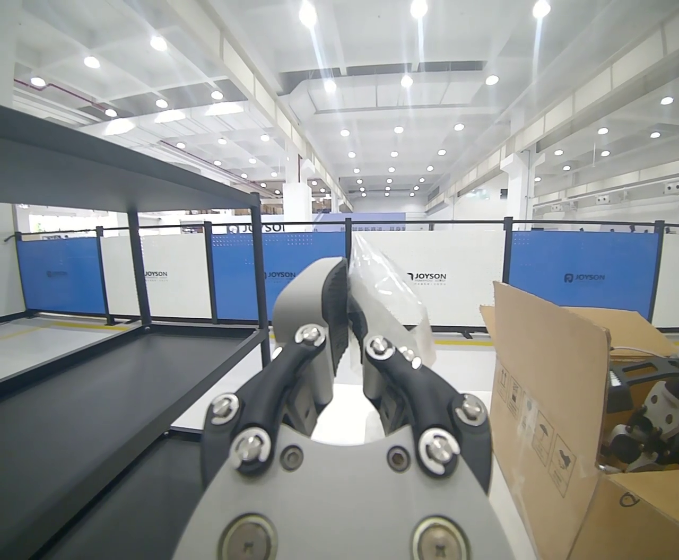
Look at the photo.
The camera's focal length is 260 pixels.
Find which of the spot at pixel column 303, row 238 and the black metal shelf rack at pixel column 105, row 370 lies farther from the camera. spot at pixel column 303, row 238
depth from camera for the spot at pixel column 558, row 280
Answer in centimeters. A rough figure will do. 227
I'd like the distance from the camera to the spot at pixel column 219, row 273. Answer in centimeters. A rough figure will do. 263
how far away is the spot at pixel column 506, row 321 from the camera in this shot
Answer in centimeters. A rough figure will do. 36
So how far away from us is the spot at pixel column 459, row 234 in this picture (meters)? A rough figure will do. 2.32
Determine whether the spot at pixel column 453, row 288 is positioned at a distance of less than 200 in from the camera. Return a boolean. True
